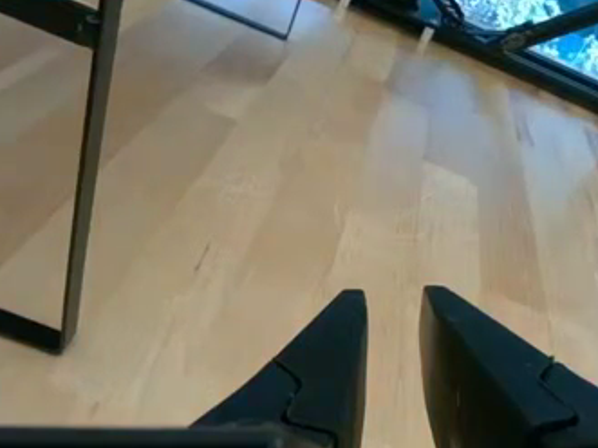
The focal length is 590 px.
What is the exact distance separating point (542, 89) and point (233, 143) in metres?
0.49

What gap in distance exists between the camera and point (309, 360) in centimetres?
7.5

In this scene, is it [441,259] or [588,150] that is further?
[588,150]

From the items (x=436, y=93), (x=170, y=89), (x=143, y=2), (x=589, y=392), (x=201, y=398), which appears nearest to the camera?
(x=589, y=392)

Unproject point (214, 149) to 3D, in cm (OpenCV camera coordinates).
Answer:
(-5.4, -4.8, 38.0)

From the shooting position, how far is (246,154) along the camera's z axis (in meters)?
0.39

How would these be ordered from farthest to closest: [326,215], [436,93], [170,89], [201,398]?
[436,93] → [170,89] → [326,215] → [201,398]

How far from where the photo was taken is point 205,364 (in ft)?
0.83

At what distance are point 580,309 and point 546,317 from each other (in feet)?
0.12

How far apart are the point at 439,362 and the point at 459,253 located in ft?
1.00

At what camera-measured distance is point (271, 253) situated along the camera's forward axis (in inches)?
12.60

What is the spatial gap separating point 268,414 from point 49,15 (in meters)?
0.13

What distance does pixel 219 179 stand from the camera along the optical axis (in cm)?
35.7

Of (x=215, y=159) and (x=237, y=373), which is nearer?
(x=237, y=373)

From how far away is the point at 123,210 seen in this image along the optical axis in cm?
31.0

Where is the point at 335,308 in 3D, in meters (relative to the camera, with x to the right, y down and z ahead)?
(0.006, 0.014, 0.096)

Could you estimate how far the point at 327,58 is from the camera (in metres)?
0.55

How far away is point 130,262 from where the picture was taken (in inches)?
11.20

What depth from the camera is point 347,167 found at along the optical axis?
41.8 centimetres

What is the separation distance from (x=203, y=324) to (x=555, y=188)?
0.37m

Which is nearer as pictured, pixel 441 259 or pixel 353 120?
pixel 441 259

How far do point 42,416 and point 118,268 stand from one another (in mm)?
80

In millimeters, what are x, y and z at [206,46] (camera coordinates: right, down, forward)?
(-75, -147, 487)
